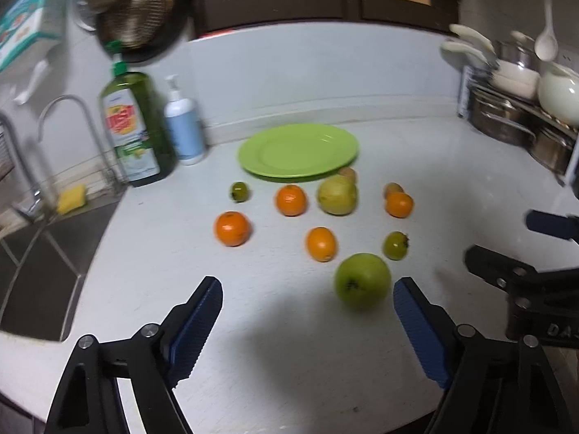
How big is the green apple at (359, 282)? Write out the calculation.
True size ≈ 5.1 cm
Edge pixels: (339, 299), (385, 262)
Apparent size = √((385 - 339)² + (299 - 262)²) = 59 px
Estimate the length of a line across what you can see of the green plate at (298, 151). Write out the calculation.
True size ≈ 22.0 cm
Edge pixels: (237, 156), (359, 148)
Apparent size = √((359 - 237)² + (156 - 148)²) = 122 px
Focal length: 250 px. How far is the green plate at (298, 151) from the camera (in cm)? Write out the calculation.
Depth = focal length × true size / apparent size = 250 × 22.0 / 122 = 45.1 cm
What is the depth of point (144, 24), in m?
0.302
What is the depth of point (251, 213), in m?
0.341
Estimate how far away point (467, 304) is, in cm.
20.5
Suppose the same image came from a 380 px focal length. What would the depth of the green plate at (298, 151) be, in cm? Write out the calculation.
Depth = focal length × true size / apparent size = 380 × 22.0 / 122 = 68.5 cm
